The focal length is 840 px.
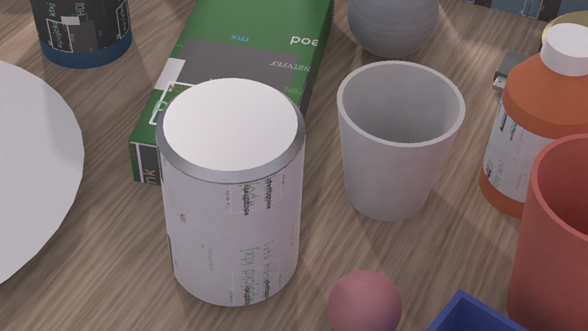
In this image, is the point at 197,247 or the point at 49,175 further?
the point at 49,175

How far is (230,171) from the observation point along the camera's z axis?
38.8 cm

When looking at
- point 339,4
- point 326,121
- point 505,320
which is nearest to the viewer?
point 505,320

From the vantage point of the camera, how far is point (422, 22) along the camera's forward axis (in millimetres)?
582

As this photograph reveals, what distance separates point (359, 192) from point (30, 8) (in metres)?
0.318

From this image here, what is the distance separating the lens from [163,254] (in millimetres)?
491

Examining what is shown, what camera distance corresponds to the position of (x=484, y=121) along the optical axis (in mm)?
579

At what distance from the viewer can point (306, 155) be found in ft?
1.806

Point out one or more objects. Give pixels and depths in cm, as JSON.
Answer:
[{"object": "ball", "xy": [364, 303], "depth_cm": 42.7}, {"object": "cup", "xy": [399, 117], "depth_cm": 52.3}, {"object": "can", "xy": [231, 189], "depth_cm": 39.1}, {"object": "bottle", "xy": [536, 114], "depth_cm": 46.2}]

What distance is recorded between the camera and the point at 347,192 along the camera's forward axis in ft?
1.712

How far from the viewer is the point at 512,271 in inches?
17.77

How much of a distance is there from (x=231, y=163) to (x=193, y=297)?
0.369ft

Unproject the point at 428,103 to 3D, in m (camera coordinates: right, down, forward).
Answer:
(0.081, -0.038, 0.507)

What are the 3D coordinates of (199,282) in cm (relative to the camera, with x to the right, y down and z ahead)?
(-5.1, 6.3, 45.2)

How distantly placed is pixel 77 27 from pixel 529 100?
12.08 inches

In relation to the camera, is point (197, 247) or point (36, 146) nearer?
point (197, 247)

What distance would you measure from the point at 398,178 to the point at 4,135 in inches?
10.19

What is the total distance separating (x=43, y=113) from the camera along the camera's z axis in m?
0.550
